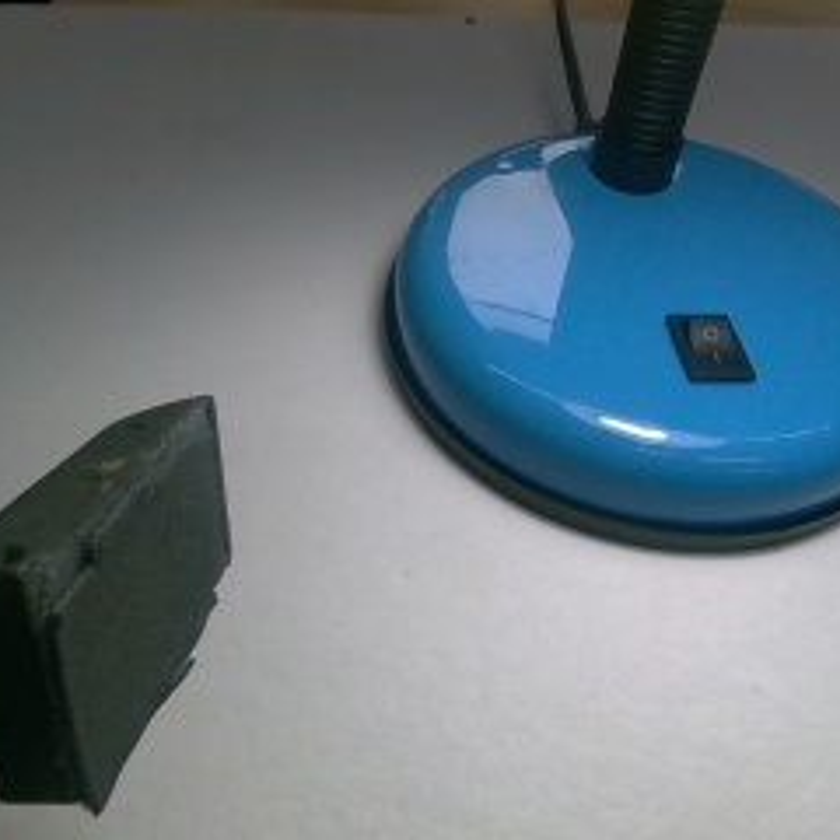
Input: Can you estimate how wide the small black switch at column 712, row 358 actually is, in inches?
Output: Something like 0.6in.
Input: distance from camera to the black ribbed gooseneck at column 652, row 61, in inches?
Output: Estimated at 7.4in.
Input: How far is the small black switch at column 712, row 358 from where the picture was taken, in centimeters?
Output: About 16.9cm from the camera.
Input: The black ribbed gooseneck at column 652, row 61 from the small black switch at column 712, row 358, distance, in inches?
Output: 3.1in
